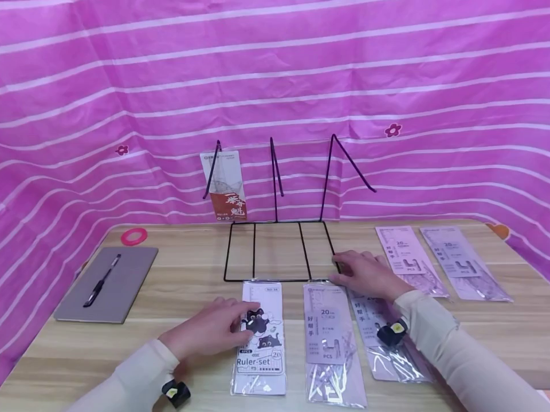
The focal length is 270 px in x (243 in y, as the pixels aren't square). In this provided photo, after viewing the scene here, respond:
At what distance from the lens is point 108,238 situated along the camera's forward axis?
67.9 cm

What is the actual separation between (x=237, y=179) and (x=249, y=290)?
265mm

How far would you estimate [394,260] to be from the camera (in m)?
0.631

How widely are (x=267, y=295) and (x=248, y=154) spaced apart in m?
0.337

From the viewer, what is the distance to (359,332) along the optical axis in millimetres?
495

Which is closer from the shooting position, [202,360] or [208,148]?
[202,360]

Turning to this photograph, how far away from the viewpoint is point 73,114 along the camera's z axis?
0.435 m

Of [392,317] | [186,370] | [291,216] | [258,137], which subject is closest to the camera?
[186,370]

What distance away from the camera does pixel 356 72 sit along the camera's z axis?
1.682 ft

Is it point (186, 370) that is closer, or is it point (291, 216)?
point (186, 370)

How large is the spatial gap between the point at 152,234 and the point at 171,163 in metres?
0.260

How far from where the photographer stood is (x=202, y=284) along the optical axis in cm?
56.8

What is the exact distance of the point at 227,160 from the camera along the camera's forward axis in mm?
556

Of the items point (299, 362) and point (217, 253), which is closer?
point (299, 362)

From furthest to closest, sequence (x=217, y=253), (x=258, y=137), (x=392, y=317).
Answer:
(x=217, y=253) > (x=258, y=137) > (x=392, y=317)

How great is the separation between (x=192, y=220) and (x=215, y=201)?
0.451 feet

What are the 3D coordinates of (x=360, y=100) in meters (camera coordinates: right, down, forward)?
(0.165, -0.227, 0.541)

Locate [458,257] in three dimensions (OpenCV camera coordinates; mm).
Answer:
(400, 127, 638)

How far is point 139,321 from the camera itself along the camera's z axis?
492 millimetres

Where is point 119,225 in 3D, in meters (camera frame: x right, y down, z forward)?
(-0.446, 0.062, 0.721)

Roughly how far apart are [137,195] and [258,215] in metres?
0.326

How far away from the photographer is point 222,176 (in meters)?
0.584

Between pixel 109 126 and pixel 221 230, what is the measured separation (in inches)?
14.91
